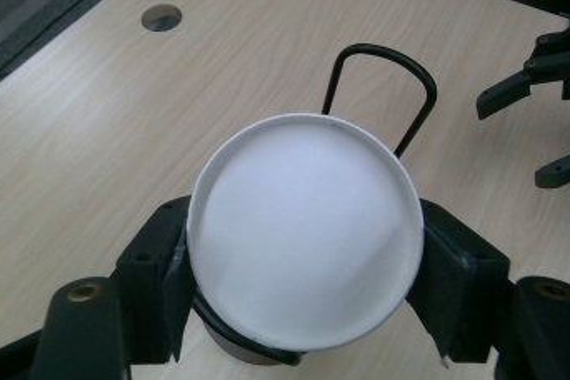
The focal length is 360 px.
Operator: need width of the white paper cup at pixel x=304, y=225
(in centimetres)
Robot: 5.3 centimetres.
